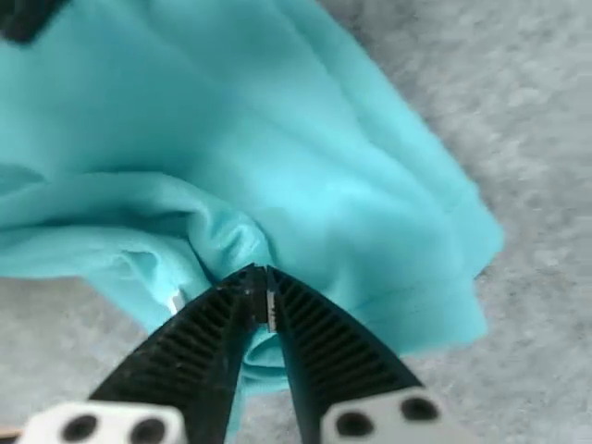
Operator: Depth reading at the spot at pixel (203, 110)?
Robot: 140 millimetres
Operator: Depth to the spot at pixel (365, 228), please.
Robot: 148 millimetres
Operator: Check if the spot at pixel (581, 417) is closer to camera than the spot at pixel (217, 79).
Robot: no
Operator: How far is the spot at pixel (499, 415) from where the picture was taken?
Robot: 212 millimetres
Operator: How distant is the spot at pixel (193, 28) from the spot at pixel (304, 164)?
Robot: 54 millimetres
